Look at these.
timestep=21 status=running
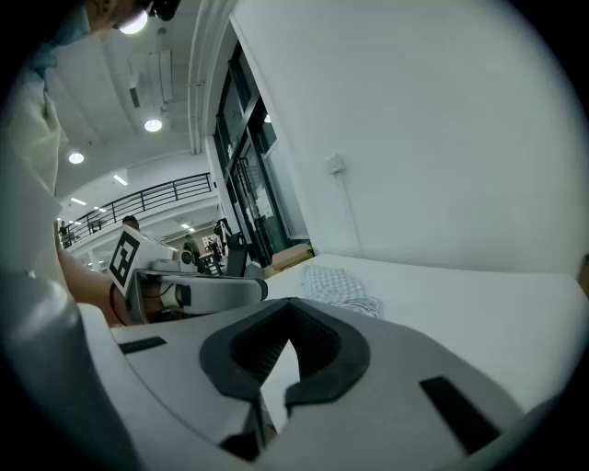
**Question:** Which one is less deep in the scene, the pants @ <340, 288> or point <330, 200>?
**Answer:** pants @ <340, 288>

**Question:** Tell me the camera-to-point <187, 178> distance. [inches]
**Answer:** 146.3

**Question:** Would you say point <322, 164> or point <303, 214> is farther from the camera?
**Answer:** point <303, 214>

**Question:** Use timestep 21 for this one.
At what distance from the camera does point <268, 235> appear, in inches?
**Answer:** 98.8

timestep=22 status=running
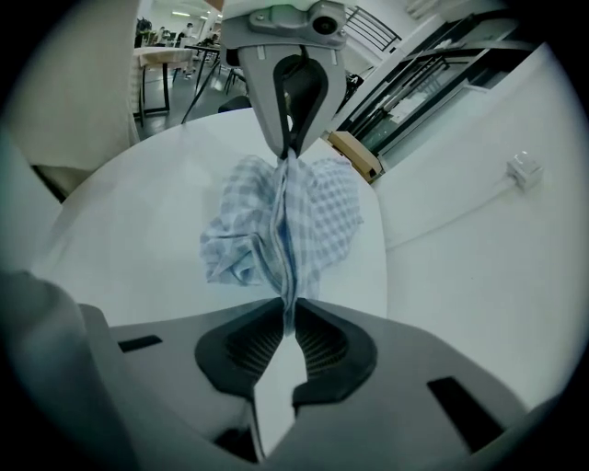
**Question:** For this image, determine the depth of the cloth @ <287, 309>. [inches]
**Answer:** 4.1

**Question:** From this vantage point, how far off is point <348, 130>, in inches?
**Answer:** 85.1

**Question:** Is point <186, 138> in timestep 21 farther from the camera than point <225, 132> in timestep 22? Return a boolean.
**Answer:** True

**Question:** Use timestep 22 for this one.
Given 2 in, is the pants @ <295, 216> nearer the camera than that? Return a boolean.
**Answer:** False

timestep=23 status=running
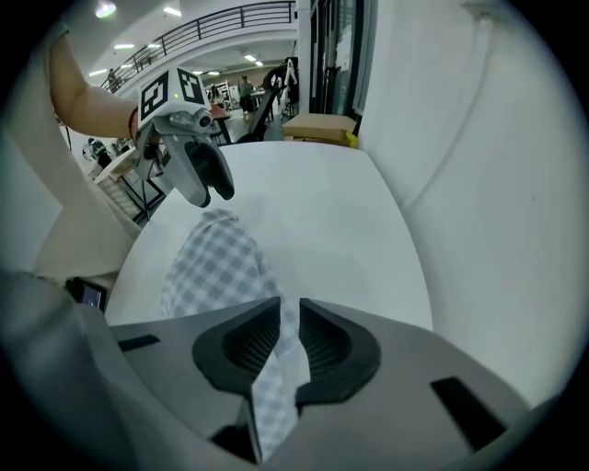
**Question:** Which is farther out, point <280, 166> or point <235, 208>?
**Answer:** point <280, 166>

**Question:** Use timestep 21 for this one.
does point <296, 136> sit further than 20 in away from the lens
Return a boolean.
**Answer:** True

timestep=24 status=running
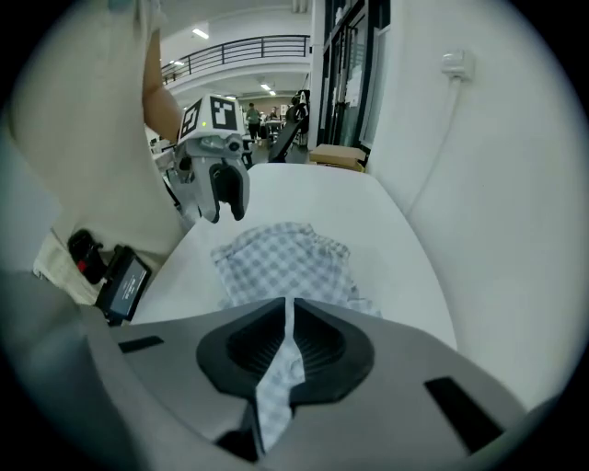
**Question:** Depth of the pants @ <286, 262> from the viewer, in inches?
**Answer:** 9.8

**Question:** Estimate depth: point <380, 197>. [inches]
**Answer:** 18.0

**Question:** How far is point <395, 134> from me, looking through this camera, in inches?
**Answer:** 16.4

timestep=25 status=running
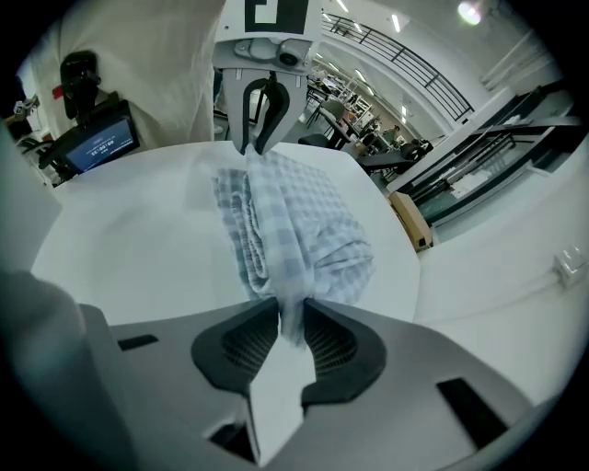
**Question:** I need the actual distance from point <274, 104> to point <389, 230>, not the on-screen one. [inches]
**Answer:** 18.5

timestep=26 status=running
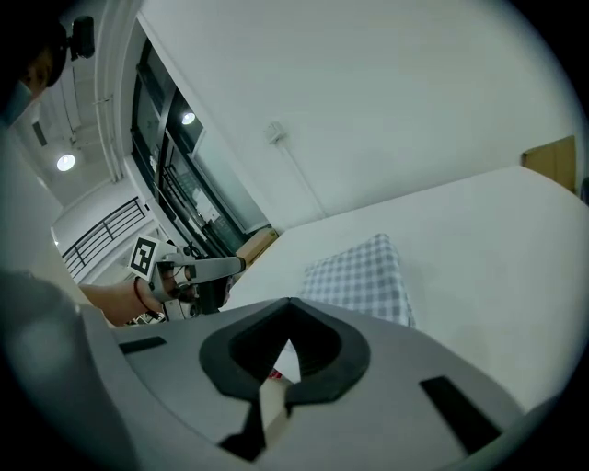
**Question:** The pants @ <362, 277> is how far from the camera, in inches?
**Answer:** 10.4

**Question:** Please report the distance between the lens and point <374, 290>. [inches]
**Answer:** 8.8

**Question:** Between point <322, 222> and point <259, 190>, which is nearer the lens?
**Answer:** point <322, 222>

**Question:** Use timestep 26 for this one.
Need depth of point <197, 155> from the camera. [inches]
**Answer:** 54.6

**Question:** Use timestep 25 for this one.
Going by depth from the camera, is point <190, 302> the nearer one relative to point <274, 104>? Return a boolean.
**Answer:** True

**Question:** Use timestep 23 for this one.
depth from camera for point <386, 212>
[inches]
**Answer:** 10.8

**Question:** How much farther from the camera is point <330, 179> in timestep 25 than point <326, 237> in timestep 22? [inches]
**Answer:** 4.9

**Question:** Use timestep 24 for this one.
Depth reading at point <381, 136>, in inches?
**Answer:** 19.6

